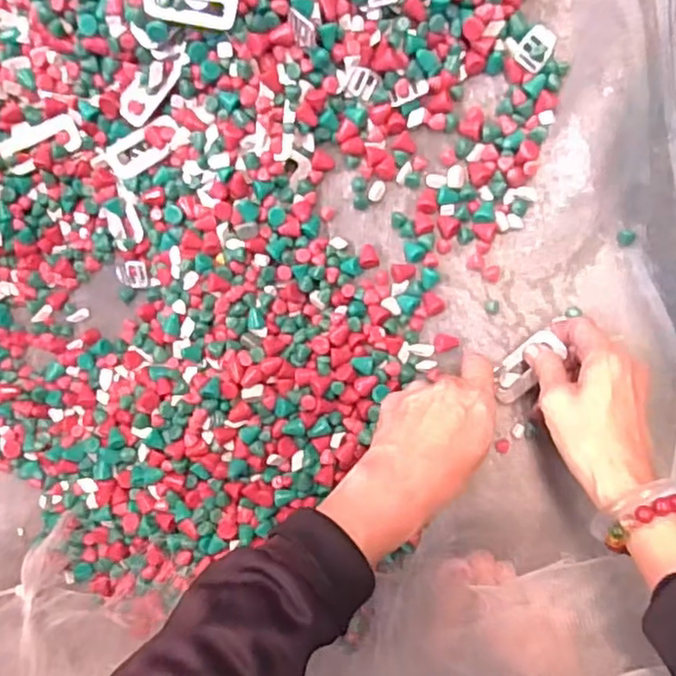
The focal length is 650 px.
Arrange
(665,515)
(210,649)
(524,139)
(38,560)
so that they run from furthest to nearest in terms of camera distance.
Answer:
(38,560) → (524,139) → (665,515) → (210,649)

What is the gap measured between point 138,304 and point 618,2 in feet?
1.334

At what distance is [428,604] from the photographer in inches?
17.85

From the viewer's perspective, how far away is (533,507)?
0.452 m

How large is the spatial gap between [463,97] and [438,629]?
380mm

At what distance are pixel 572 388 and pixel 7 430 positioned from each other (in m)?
0.431

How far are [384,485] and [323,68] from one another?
29.2 cm

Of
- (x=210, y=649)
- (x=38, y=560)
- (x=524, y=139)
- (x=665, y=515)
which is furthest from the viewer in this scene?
(x=38, y=560)

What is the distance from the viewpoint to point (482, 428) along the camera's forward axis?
0.395 meters

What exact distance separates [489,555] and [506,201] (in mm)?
253

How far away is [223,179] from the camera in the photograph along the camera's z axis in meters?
0.479

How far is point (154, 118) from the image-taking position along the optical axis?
0.481 meters

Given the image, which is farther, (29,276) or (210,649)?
(29,276)

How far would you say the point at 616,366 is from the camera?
15.39 inches

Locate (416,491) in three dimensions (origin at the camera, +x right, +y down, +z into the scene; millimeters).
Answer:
(45, 88, 368)

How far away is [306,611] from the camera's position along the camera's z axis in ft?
1.018

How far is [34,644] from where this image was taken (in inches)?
18.88

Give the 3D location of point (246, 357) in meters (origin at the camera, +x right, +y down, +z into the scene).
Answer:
(-0.069, 0.015, 0.484)

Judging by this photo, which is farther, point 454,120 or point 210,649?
point 454,120

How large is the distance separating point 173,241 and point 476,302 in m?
0.233

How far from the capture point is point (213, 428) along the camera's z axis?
0.483m

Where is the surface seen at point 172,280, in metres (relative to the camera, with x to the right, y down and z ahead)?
(-0.128, -0.043, 0.501)

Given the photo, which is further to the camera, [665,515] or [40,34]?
[40,34]
